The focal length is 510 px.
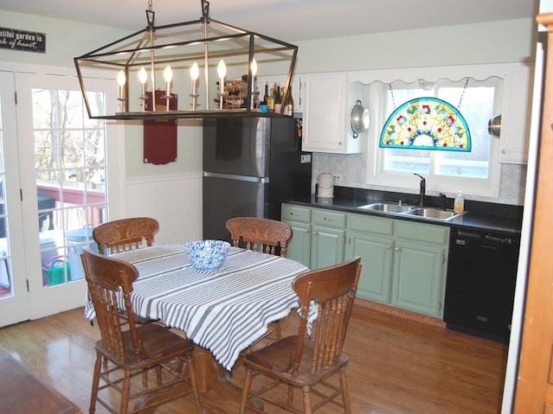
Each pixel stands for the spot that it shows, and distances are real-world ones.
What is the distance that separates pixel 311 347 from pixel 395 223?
175cm

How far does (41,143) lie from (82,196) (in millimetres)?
553

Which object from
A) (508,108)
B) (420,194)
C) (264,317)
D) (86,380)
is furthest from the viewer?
(420,194)

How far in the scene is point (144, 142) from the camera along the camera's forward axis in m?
4.62

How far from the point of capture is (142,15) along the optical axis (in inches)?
148

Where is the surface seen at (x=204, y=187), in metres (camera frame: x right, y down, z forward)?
(-0.72, -0.19, 5.10)

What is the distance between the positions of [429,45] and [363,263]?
6.02 ft

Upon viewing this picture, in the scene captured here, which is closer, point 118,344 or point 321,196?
point 118,344

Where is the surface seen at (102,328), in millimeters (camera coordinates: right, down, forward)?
(-839, 589, 2456)

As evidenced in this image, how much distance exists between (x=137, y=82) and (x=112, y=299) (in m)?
2.65

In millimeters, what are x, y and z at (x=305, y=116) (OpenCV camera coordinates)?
(265, -842, 4723)

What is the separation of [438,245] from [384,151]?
1.22 metres

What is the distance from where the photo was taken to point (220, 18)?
3.77 meters

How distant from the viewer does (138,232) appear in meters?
3.44

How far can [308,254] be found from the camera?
4.59 metres

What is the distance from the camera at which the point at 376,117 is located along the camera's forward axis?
185 inches

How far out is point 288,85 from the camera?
221 centimetres

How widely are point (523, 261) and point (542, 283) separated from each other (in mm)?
344

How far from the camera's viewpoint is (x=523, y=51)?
367cm

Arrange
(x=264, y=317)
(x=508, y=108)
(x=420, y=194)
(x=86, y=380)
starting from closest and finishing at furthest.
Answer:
(x=264, y=317) < (x=86, y=380) < (x=508, y=108) < (x=420, y=194)

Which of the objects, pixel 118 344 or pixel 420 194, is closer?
pixel 118 344

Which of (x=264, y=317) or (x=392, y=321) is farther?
(x=392, y=321)

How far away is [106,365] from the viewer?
2.89 m
